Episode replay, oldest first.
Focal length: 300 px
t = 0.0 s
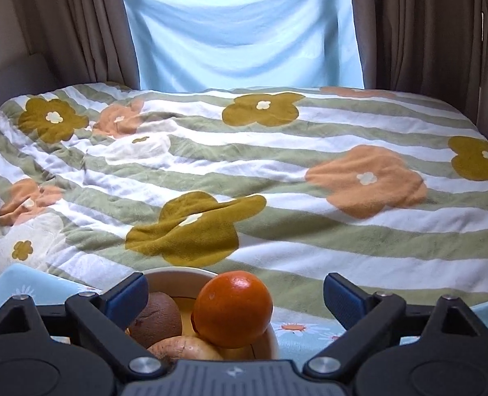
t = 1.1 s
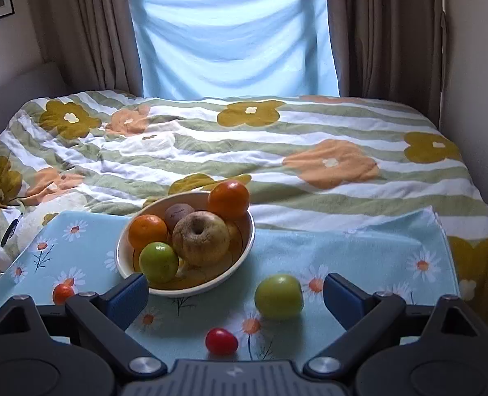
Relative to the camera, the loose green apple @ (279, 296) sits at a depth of 311 millimeters.
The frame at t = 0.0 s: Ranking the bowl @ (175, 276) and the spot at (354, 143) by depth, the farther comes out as the spot at (354, 143).
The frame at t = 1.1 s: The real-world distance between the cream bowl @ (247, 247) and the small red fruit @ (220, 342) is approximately 127 millimeters.
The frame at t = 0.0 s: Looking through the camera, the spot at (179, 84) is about 1514 millimeters away.
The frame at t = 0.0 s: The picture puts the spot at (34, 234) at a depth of 675 millimeters.
